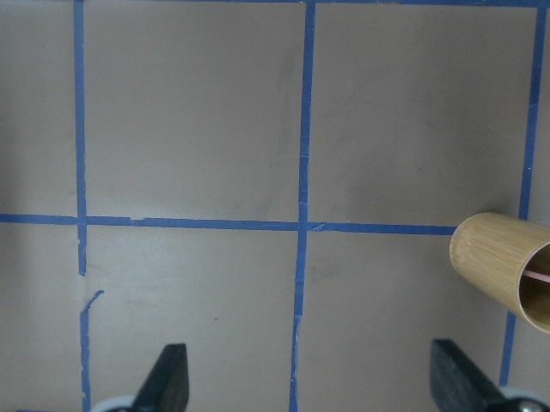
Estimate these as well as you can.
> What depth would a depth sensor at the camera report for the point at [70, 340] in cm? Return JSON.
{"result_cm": 45.8}
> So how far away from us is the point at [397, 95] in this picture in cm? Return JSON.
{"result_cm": 41.5}
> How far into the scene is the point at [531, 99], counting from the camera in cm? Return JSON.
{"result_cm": 41.3}
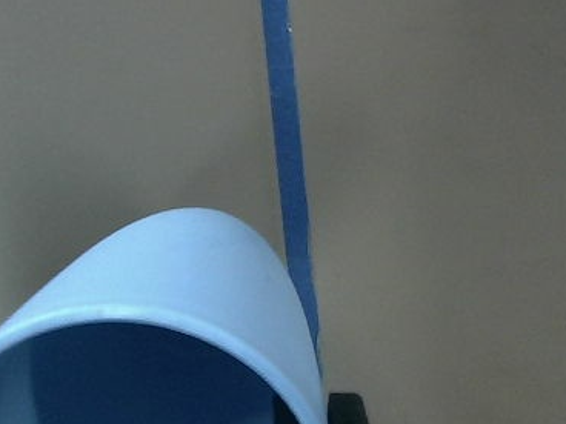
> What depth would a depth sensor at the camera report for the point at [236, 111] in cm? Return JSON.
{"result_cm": 24.2}
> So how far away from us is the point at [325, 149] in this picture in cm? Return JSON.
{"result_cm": 24.7}
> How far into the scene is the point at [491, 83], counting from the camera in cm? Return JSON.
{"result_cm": 25.0}
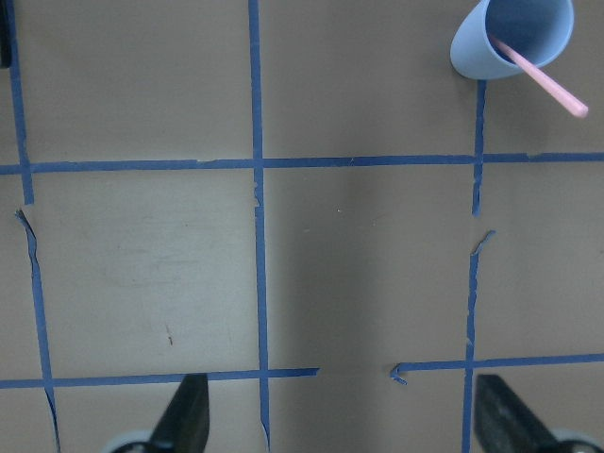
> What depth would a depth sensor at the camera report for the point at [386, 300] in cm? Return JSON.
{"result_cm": 49.5}
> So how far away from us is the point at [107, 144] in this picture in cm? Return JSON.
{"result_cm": 45.3}
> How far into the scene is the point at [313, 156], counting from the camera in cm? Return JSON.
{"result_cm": 46.7}
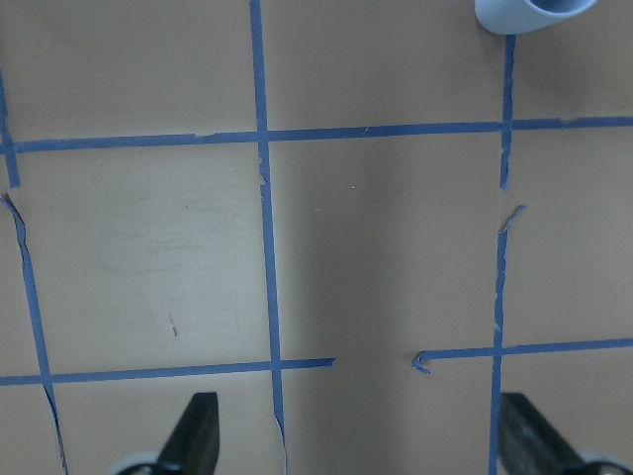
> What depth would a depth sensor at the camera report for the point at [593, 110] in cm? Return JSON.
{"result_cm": 45.3}
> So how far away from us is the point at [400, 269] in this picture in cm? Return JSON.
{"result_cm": 47.4}
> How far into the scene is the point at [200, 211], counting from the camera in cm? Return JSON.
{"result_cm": 45.3}
